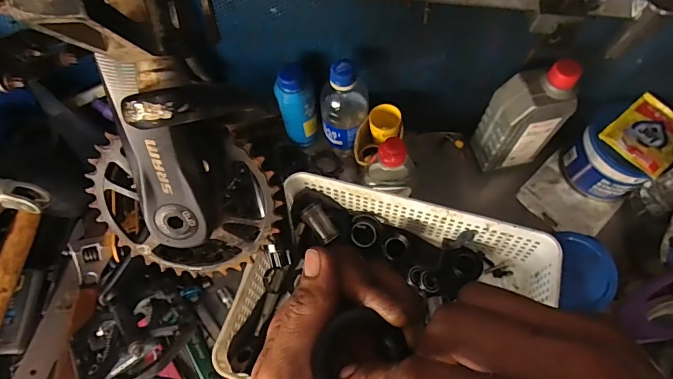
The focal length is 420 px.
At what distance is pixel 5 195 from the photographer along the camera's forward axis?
411 mm

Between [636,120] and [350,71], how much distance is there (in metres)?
0.365

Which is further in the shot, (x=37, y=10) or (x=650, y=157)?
(x=650, y=157)

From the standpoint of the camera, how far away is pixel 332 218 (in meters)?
0.553

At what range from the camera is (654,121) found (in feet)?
1.708

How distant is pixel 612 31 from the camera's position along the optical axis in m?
0.430

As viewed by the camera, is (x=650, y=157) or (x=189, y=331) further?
(x=650, y=157)

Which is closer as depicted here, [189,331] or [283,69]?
[189,331]

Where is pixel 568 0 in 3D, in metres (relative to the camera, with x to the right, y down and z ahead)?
(0.211, -0.173, 0.382)

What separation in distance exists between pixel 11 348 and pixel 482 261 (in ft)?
1.899

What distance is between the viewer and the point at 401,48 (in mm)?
497

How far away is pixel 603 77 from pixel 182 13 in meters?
0.495

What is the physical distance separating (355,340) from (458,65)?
0.407 metres

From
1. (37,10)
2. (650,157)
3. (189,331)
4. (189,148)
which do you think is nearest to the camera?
(37,10)

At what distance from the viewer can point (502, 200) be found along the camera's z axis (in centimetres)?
62.4

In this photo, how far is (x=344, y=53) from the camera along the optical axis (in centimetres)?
50.3

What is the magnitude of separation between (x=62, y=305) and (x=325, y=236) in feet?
1.061

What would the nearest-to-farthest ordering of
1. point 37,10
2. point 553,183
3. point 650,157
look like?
1. point 37,10
2. point 650,157
3. point 553,183

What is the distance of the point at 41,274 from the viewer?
530 mm

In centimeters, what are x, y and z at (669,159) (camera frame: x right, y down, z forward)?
(39.9, -3.6, 50.1)

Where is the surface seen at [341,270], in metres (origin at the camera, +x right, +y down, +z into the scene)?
(0.002, 0.041, 0.214)

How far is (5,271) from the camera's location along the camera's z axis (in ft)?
1.581

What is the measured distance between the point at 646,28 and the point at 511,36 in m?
0.127
